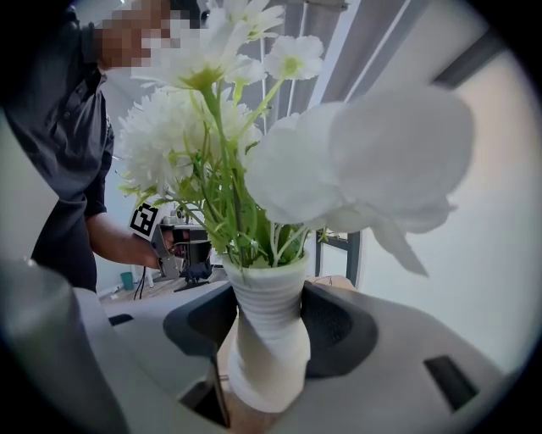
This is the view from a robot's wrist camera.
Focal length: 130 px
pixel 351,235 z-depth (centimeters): 107.6
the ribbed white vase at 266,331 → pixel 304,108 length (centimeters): 114.0
